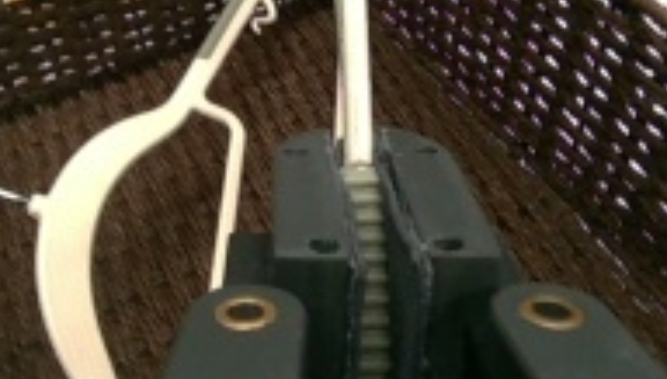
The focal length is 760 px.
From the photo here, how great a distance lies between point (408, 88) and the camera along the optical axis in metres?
0.39

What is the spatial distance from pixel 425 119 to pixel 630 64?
0.403 ft

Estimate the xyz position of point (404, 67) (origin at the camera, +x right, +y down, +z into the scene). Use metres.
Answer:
(0.037, -0.064, 0.399)

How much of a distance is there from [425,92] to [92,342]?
21.7 cm

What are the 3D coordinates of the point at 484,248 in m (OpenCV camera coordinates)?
(0.016, 0.006, 0.082)

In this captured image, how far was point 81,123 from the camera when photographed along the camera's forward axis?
0.38 metres

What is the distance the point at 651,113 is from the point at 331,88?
16.6 cm

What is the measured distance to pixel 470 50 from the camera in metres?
0.36

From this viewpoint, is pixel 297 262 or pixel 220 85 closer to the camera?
pixel 297 262

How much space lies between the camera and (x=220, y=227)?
31.5 centimetres

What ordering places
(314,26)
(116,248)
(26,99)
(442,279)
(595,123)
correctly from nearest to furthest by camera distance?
(442,279), (595,123), (116,248), (26,99), (314,26)

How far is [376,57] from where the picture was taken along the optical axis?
1.326 ft

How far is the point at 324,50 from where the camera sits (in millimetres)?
409

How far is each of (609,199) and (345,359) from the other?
25.9 centimetres

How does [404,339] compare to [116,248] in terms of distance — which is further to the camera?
[116,248]

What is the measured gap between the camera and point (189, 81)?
31.9cm

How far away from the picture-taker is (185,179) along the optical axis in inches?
14.00

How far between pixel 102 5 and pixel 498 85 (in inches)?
7.76

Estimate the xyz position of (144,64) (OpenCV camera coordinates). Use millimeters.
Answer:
(-103, -68, 401)

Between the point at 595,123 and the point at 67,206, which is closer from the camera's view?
the point at 67,206

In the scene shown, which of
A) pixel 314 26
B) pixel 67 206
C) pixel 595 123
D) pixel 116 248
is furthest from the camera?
pixel 314 26

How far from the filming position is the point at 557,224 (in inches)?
13.36
